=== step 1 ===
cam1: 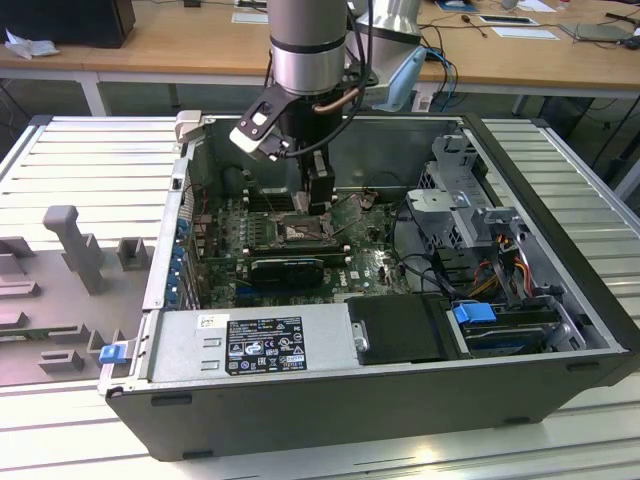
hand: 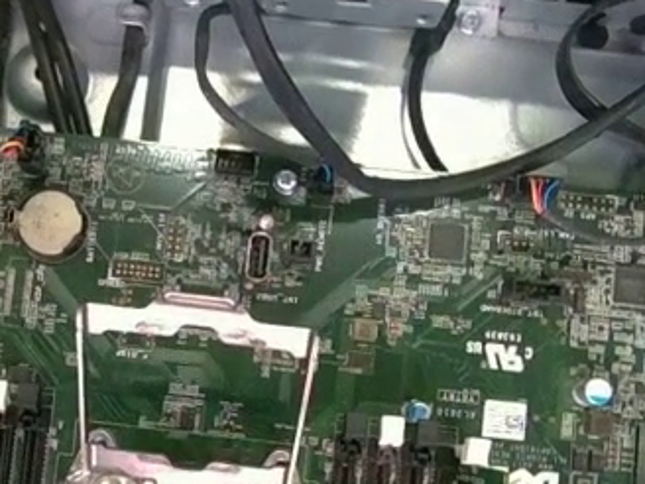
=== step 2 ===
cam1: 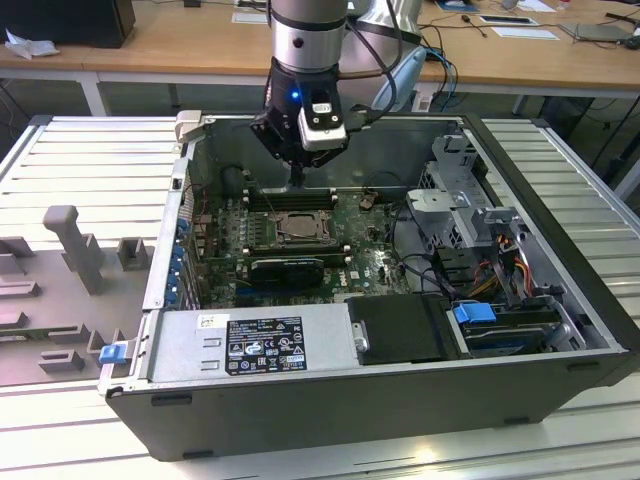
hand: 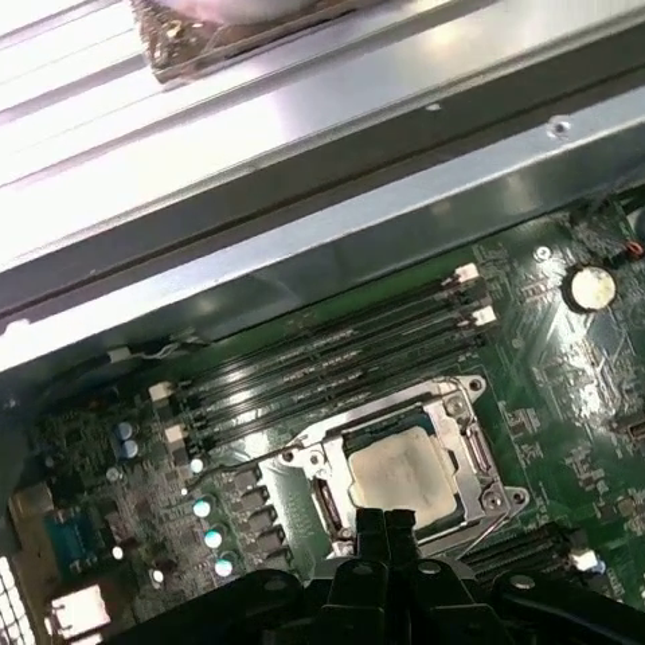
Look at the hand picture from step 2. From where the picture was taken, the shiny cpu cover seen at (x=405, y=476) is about 24 centimeters away.
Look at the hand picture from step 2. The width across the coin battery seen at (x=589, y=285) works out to 2 centimeters.
